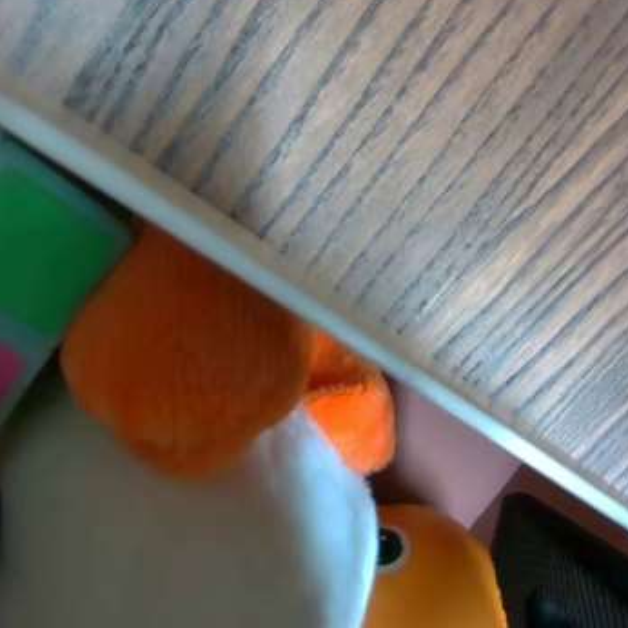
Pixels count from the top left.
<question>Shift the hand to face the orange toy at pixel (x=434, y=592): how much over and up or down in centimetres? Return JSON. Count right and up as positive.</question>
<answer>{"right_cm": 3.4, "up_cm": -2.6}</answer>
